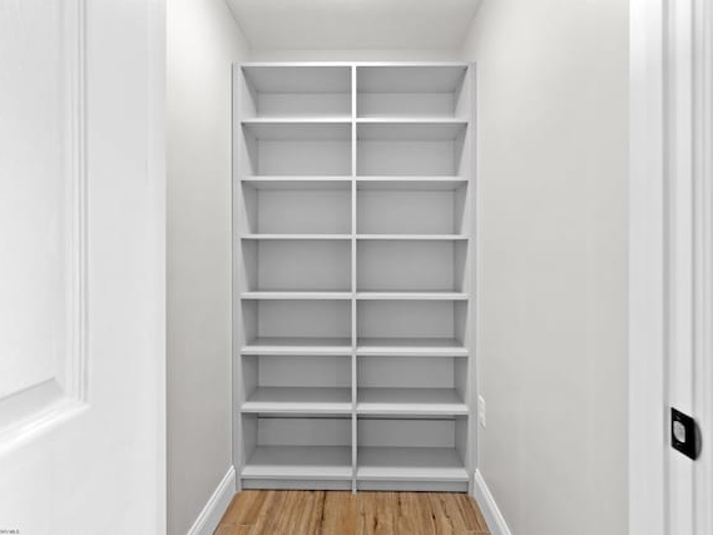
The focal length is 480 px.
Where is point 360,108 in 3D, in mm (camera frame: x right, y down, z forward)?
(23, -954, 2898)

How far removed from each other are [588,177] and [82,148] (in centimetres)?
113

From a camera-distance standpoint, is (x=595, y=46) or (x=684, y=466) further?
(x=595, y=46)

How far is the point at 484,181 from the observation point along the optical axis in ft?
7.56

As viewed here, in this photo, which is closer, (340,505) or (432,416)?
(340,505)

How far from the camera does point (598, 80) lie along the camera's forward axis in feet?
3.82

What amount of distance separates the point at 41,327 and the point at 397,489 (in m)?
2.32

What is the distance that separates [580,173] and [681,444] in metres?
0.78

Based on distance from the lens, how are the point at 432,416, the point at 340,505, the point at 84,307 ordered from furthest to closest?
1. the point at 432,416
2. the point at 340,505
3. the point at 84,307

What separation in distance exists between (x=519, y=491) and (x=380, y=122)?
181cm

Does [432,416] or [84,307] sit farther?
[432,416]

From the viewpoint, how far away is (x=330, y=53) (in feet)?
9.13

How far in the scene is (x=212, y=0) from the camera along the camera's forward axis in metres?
2.15

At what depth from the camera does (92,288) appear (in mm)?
565

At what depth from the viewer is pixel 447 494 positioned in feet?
8.01

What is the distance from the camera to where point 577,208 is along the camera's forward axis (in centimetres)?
129

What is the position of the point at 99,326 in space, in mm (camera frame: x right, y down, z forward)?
(-304, 70, 579)

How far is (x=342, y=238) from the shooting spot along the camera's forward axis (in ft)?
8.21

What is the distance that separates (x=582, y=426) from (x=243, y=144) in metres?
2.04

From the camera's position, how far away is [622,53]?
1048mm

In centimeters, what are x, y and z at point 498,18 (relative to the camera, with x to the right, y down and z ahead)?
(61, -107, 206)

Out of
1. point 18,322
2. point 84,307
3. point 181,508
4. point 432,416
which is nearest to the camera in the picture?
point 18,322

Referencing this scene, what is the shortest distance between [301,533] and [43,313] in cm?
194
